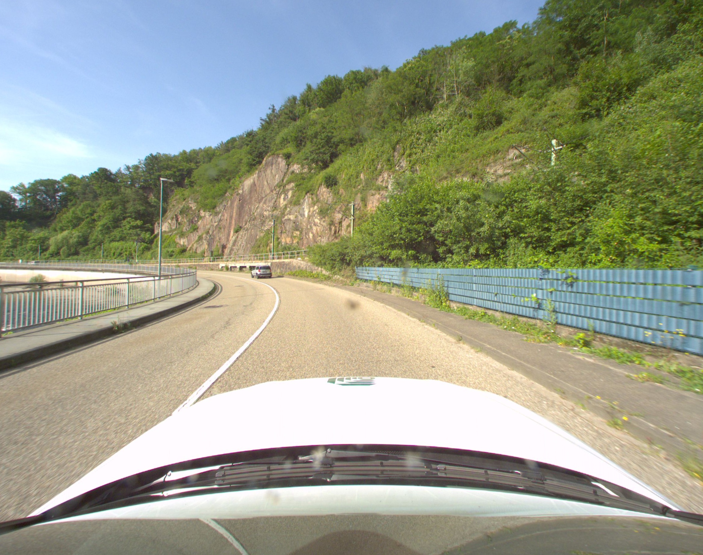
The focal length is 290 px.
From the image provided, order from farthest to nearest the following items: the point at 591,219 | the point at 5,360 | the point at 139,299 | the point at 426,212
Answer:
the point at 426,212
the point at 139,299
the point at 591,219
the point at 5,360

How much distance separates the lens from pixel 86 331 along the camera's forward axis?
7.54m

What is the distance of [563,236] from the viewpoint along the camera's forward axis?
1044 cm

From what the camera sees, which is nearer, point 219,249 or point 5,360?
point 5,360

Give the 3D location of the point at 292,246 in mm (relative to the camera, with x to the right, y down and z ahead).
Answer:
(-11009, -5758, 53385)

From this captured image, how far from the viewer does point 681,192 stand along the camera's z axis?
8349 millimetres

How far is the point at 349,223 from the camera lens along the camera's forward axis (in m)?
41.8

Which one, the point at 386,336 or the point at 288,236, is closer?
the point at 386,336

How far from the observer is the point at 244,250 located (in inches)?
2700

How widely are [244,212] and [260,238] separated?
15.4 metres

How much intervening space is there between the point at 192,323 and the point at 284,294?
8.32 meters

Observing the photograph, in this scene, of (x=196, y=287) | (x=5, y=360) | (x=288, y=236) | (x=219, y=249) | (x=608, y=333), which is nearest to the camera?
(x=608, y=333)

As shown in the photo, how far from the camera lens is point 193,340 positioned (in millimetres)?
6925

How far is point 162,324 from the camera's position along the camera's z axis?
939 centimetres

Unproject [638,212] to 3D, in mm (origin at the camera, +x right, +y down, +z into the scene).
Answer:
(8487, -1902, 8728)

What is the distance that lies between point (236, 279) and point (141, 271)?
34.9 meters

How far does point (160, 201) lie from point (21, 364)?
1174 centimetres

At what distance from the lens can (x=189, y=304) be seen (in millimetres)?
14204

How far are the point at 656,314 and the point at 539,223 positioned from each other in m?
8.00

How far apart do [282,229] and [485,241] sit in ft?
163

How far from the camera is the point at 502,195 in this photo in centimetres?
1290

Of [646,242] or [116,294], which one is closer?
[646,242]

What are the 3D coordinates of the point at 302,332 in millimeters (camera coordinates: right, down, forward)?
(-1210, 1300, 7096)
